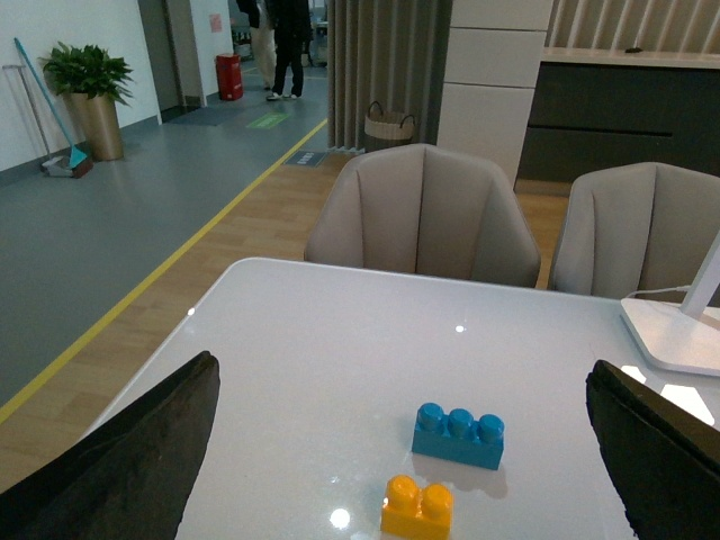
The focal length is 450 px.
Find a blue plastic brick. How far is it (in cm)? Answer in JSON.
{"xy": [453, 438], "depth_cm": 46.6}
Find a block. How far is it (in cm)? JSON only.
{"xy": [419, 514], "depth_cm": 39.1}
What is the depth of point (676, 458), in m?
0.074
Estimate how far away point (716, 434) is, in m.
0.076
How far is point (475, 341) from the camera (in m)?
0.690
